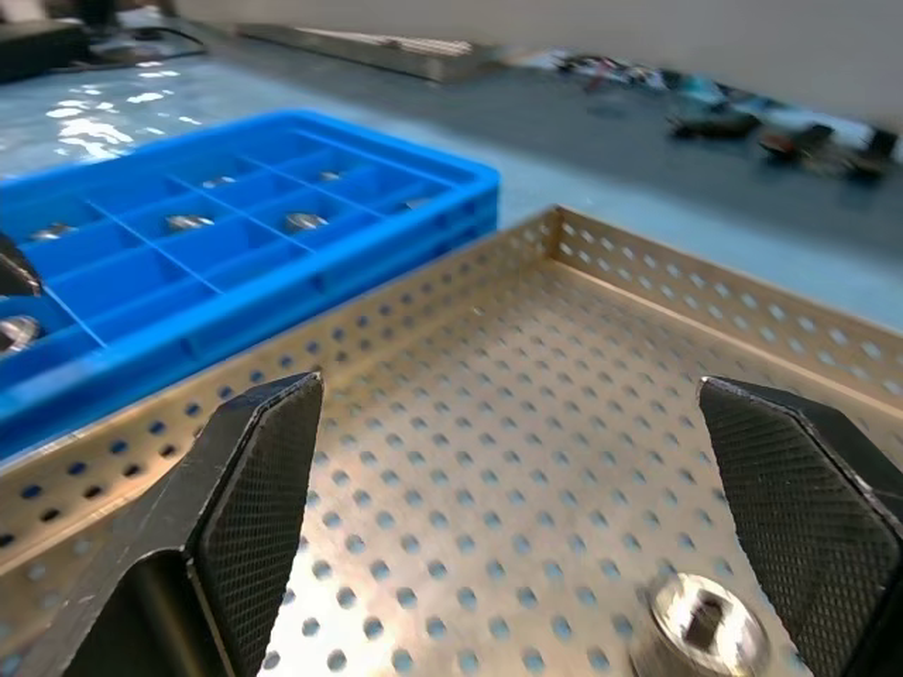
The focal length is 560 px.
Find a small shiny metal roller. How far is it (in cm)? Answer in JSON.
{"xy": [697, 631], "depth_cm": 16.4}
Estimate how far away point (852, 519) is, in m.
0.064
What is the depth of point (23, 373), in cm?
24.4
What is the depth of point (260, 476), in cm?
7.2
